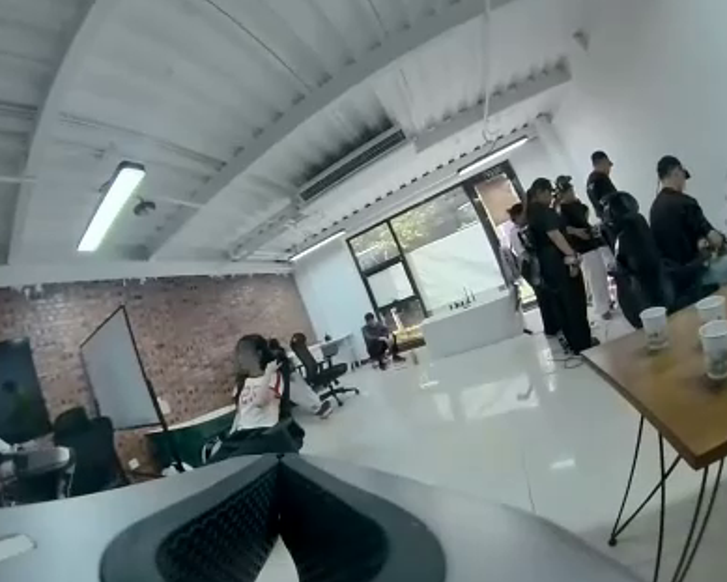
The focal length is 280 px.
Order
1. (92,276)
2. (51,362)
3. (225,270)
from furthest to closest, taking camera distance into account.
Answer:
(225,270), (92,276), (51,362)

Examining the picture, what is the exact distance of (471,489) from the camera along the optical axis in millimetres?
1300

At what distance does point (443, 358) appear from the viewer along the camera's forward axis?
13.521 feet

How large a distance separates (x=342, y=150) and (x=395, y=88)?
94.4cm

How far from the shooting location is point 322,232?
5.368 meters

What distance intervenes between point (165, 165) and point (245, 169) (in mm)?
721

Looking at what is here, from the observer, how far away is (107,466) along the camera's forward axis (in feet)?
3.388

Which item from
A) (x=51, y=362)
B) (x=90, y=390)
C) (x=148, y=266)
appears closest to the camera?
(x=51, y=362)

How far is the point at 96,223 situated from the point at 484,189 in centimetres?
557.0

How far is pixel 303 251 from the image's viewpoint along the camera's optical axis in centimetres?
521.8

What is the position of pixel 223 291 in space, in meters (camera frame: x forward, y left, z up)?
(3.962, 2.129, 0.024)

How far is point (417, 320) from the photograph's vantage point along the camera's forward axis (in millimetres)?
5476

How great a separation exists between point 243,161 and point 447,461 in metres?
2.842

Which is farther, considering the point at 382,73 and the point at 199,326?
the point at 199,326

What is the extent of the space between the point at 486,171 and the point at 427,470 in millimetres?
4958

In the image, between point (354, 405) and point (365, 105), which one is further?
point (354, 405)

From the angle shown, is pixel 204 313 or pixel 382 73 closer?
pixel 382 73

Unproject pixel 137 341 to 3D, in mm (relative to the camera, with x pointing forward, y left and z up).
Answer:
(2377, 2418, -531)

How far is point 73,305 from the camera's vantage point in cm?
182.8

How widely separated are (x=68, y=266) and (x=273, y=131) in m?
2.481

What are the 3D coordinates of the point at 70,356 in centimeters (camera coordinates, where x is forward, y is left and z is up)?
(164.4, 263.9, -57.6)

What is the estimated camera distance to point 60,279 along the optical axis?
175.7 cm

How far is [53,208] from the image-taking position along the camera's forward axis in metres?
1.436
